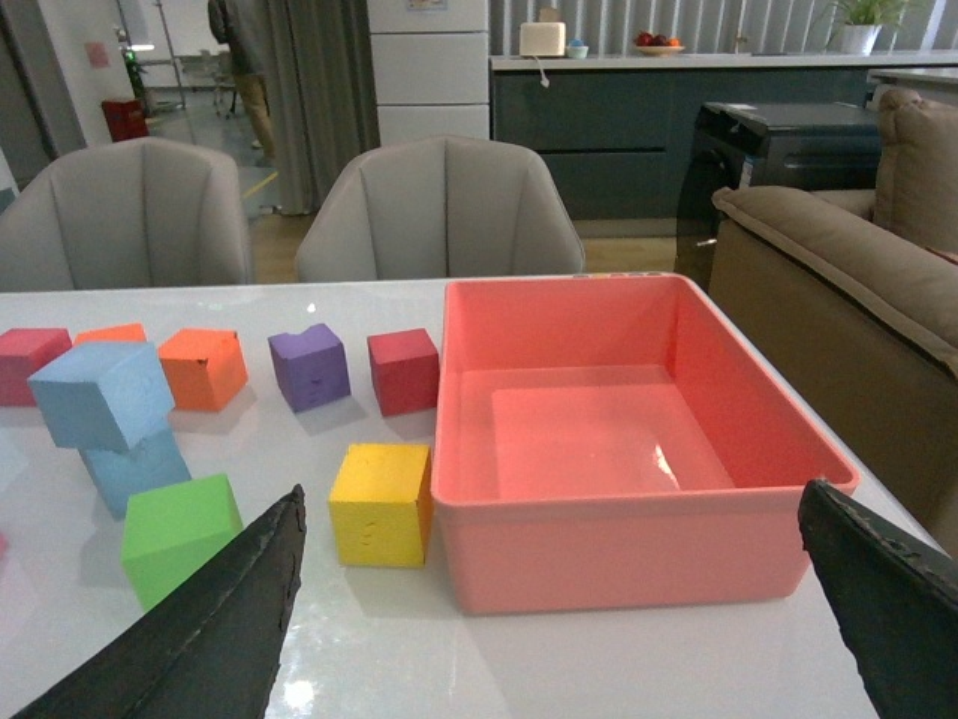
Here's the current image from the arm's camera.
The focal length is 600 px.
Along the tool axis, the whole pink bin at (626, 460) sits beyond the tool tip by 32.6 cm.
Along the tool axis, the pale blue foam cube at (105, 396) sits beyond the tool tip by 25.2 cm.
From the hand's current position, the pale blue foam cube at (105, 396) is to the left.
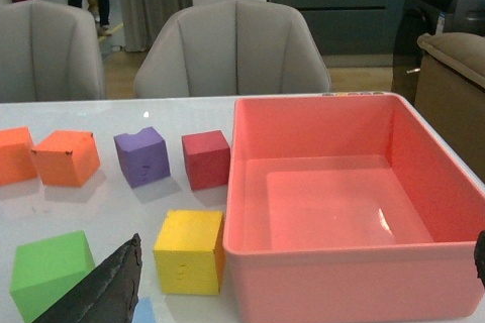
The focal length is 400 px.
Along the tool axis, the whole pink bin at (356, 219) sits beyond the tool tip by 32.3 cm.
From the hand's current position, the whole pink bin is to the right.
